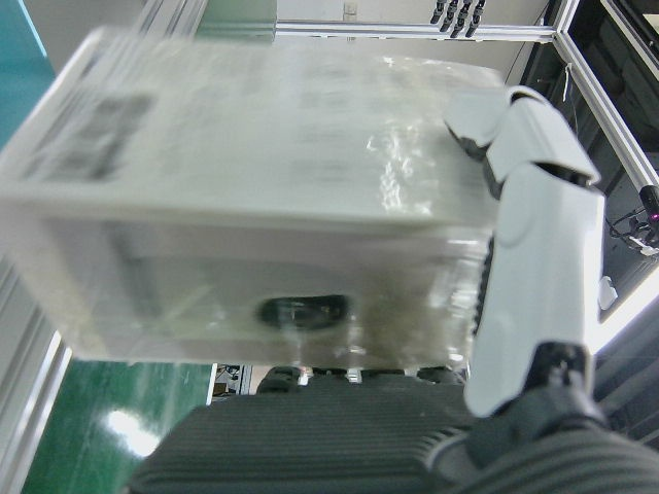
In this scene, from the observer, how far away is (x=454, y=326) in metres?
0.136

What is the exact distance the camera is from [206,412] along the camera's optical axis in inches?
3.44

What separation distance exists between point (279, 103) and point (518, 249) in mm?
89

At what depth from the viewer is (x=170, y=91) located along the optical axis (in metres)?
0.140

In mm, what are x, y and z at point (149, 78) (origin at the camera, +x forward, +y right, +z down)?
(144, -55, -52)

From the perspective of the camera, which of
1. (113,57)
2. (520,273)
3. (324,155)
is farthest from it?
(113,57)

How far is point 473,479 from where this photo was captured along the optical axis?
65mm

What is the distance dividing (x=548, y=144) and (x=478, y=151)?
2.5 cm

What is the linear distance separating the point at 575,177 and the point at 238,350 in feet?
0.358

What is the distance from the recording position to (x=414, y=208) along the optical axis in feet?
0.364

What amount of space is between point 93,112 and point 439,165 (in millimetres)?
94

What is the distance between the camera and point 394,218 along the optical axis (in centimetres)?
11.0

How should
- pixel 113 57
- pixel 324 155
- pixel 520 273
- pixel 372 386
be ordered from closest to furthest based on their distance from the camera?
pixel 520 273 → pixel 372 386 → pixel 324 155 → pixel 113 57

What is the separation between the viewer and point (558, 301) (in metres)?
0.068

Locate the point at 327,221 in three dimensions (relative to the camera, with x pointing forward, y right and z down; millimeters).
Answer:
(109, -1, -7)

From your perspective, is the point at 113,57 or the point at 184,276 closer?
the point at 184,276

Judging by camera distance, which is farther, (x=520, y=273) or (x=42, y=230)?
(x=42, y=230)

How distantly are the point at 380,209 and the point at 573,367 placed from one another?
0.056 m

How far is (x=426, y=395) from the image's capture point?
95 mm

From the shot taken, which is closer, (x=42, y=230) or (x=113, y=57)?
(x=42, y=230)

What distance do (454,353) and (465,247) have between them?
0.152ft

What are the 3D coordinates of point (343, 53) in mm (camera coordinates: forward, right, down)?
(166, 4, -69)

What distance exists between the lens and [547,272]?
2.76 inches
